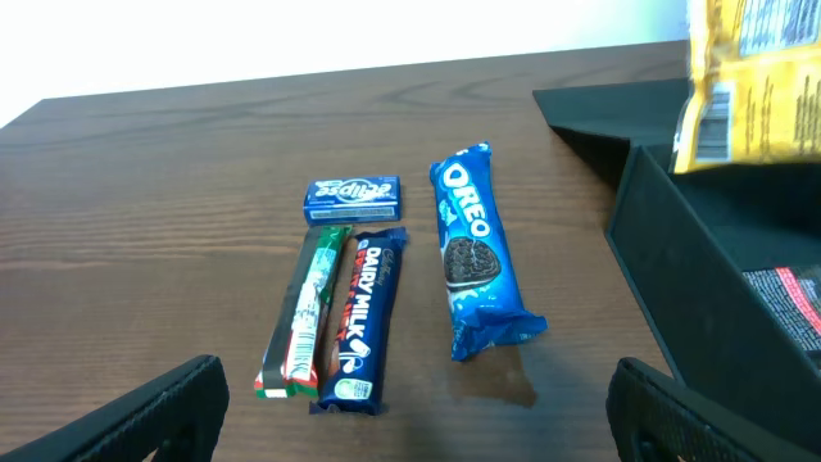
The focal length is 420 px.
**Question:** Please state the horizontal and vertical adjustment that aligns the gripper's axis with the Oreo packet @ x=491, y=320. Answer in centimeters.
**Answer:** The sideways and vertical offset from the gripper's axis to the Oreo packet @ x=491, y=320 is 4.3 centimeters to the right and 7.2 centimeters down.

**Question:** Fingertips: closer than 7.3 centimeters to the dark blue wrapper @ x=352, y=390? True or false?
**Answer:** False

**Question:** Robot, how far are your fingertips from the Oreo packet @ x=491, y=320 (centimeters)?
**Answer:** Distance from the fingertips to the Oreo packet @ x=491, y=320: 14.1 centimeters.

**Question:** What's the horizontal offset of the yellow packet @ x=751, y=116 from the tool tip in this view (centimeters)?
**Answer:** The side offset from the fingertips to the yellow packet @ x=751, y=116 works out to 17.6 centimeters to the right.

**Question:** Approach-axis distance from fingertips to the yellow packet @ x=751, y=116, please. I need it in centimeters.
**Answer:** Measured along the approach axis, the fingertips are short of the yellow packet @ x=751, y=116 by 15.0 centimeters.

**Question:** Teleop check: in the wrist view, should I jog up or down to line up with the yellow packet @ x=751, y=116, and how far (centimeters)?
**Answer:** From the hand camera's perspective, the yellow packet @ x=751, y=116 is offset from the gripper centerline by 3.2 centimeters up.

